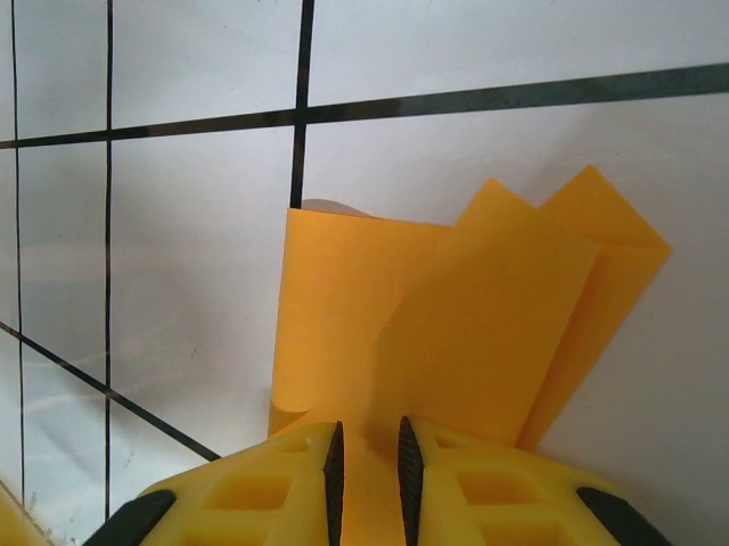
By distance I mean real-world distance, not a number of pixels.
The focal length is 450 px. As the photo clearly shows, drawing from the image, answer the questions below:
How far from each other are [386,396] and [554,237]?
0.154ft

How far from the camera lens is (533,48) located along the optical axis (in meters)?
0.075

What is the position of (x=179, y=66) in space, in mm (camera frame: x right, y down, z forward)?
(-57, -65, 136)

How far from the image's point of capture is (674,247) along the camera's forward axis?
65 mm

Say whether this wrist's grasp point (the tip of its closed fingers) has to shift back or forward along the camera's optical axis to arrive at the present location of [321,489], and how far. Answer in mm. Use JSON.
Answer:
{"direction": "back", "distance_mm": 27}

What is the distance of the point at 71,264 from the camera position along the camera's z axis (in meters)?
0.193

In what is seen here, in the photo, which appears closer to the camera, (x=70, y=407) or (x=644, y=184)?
(x=644, y=184)

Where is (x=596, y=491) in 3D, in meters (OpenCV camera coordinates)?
(0.032, 0.030, 0.062)

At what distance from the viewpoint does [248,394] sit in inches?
4.95

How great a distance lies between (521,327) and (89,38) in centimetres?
19.1

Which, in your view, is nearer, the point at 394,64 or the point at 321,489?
the point at 321,489

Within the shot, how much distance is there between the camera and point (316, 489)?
6.5cm

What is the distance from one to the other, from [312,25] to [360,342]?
74 mm

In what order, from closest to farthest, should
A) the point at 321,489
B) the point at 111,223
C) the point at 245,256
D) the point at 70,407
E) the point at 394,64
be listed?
the point at 321,489 < the point at 394,64 < the point at 245,256 < the point at 111,223 < the point at 70,407

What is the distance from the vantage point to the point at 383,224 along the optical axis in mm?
94

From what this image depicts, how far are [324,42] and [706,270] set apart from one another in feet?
0.287

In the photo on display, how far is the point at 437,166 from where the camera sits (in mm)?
87

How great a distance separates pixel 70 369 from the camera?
20.0 centimetres

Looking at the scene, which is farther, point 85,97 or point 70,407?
point 70,407

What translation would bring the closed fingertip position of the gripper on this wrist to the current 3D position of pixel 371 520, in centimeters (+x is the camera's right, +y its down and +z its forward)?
(0.0, 2.0, 0.7)

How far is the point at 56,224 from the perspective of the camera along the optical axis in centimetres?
20.0

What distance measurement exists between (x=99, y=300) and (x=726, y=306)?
0.195m

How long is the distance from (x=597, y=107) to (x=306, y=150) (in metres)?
0.063

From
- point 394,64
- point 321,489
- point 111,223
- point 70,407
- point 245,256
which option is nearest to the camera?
point 321,489

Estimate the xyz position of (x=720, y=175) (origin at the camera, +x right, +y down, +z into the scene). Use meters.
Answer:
(0.049, -0.014, 0.062)

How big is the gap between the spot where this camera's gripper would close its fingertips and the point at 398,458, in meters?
0.006

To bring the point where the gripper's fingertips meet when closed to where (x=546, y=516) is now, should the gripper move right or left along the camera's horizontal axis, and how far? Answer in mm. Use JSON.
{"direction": "right", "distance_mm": 21}
